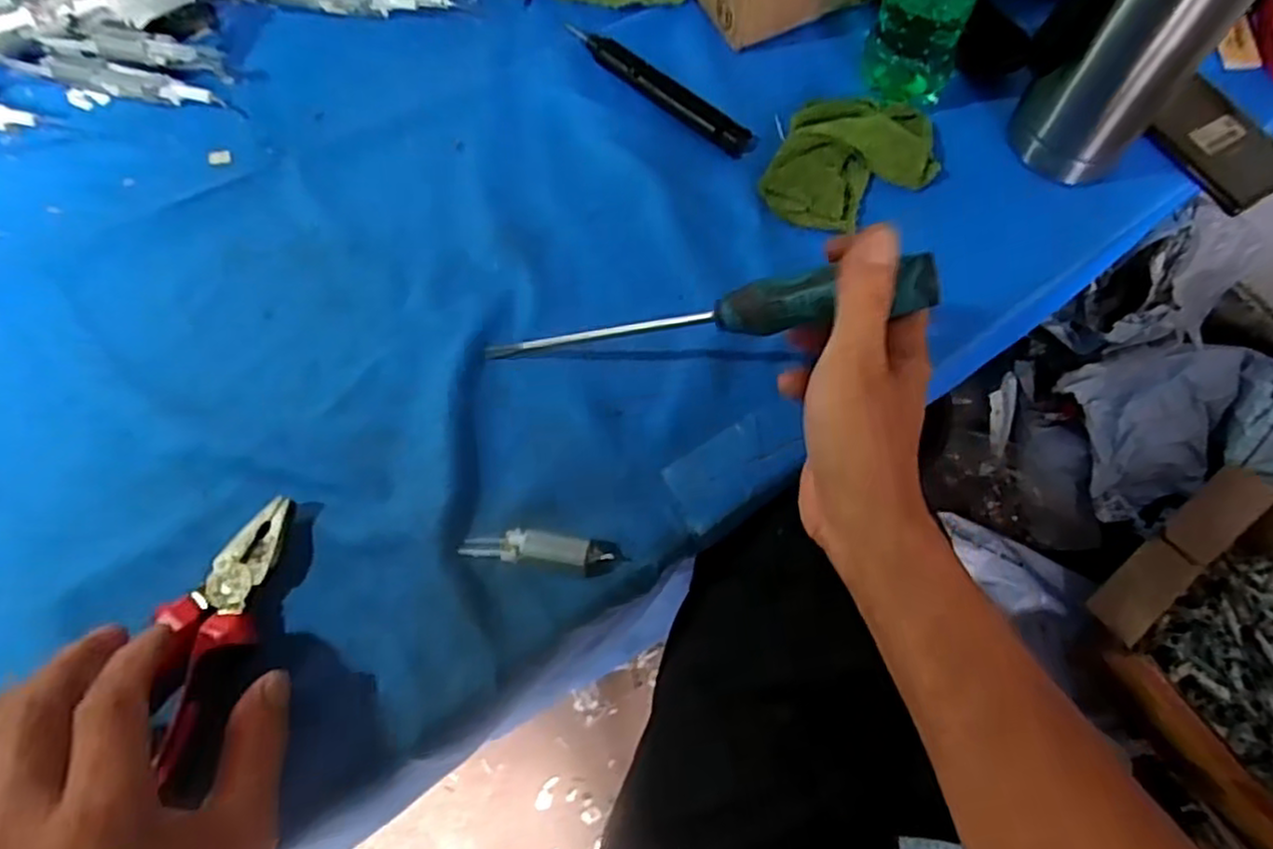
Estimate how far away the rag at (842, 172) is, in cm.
47.7
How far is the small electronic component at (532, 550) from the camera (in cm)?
36.4
